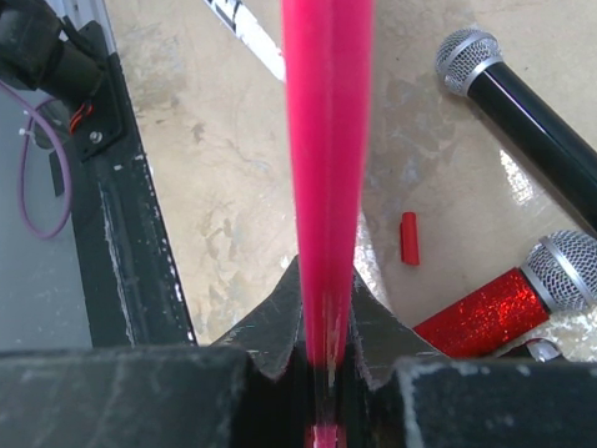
[INFO] the point at (435, 226) camera distance: 374 millimetres.
[INFO] closer: the point at (0, 340) or the point at (537, 194): The point at (537, 194).
[INFO] nearer item, the point at (99, 310) vs the point at (60, 15): The point at (99, 310).
